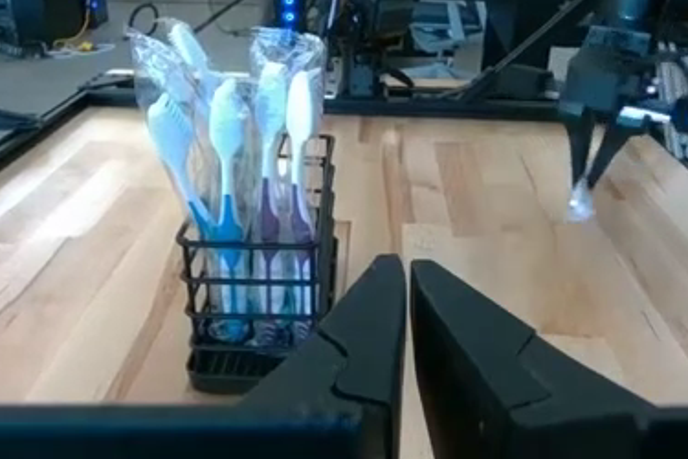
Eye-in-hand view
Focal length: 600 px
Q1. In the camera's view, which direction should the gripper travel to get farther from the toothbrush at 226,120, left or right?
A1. right

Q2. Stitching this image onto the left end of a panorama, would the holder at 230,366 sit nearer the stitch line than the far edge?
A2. no

